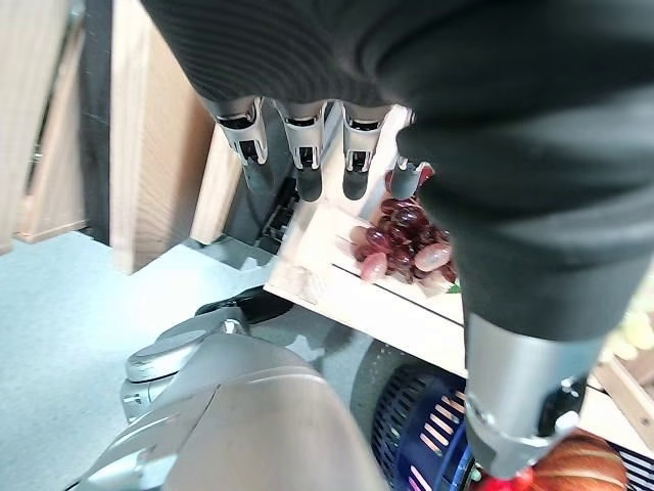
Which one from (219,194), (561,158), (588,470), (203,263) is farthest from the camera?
(203,263)

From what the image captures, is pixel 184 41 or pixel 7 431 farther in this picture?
pixel 7 431

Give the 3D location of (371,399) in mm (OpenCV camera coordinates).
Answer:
(87, 310, 732)

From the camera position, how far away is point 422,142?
0.184 ft

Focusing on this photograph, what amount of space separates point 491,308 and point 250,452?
12.4 cm

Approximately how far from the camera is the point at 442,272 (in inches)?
10.65

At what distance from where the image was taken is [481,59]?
41 millimetres

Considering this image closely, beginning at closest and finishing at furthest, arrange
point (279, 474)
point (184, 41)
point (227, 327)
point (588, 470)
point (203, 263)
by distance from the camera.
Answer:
point (184, 41)
point (279, 474)
point (227, 327)
point (588, 470)
point (203, 263)

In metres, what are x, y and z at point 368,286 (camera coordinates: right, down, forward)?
(0.030, 0.019, 0.270)

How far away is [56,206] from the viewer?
0.198m

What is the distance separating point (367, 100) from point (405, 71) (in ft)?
0.111

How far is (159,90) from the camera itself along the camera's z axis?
0.153 meters

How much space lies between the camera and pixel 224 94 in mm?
83

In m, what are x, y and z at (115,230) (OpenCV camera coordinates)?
(-0.139, -0.021, 0.205)

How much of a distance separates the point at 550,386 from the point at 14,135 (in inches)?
9.28

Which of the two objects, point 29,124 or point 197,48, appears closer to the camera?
point 197,48

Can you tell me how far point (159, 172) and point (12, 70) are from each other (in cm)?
7.1

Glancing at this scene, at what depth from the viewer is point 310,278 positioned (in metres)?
0.236

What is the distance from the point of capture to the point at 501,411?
73mm

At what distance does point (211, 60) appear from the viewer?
0.068 m

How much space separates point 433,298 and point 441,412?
10.98 inches

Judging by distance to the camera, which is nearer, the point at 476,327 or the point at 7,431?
the point at 476,327

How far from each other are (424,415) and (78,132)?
53.6 centimetres
